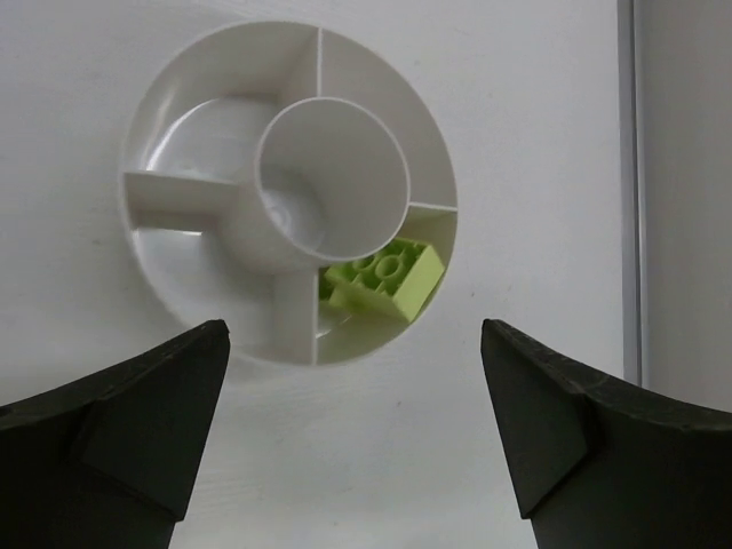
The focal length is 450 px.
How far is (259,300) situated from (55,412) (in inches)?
6.99

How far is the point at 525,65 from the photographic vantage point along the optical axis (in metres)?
0.375

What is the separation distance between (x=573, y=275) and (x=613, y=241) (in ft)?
0.210

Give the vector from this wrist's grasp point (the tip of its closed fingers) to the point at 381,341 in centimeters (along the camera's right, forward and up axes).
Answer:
(1.1, 5.1, -1.1)

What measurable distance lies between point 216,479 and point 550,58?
41.7cm

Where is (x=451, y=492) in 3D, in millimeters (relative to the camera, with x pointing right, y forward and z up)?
(60, 326, -155)

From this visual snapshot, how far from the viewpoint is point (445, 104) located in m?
0.336

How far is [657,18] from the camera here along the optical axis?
481 millimetres

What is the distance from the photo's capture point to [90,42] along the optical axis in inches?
9.30

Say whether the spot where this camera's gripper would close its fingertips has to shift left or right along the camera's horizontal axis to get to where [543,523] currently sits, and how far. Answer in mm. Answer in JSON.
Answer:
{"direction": "right", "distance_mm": 44}

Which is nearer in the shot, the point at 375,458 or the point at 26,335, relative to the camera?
the point at 26,335

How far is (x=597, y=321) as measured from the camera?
0.402m

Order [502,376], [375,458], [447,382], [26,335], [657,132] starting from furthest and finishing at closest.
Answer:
[657,132], [447,382], [375,458], [26,335], [502,376]

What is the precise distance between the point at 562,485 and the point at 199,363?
97 millimetres

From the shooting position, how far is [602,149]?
1.358 ft

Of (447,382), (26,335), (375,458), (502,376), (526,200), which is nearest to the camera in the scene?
(502,376)

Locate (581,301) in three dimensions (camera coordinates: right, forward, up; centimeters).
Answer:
(18.8, 39.4, -1.8)

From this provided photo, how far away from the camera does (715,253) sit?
42.3 centimetres

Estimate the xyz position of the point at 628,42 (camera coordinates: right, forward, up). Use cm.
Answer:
(26.6, 45.5, 24.5)

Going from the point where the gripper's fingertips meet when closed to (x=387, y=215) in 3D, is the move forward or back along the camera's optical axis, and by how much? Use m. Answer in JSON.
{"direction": "forward", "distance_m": 0.036}

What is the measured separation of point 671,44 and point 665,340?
1.024 ft

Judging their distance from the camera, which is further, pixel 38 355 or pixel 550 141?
pixel 550 141

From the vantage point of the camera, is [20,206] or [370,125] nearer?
[370,125]

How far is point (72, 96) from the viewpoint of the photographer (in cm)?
23.2

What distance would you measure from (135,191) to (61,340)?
110 mm

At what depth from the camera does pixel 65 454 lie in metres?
0.072

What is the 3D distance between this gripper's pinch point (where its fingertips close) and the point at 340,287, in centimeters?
6.8
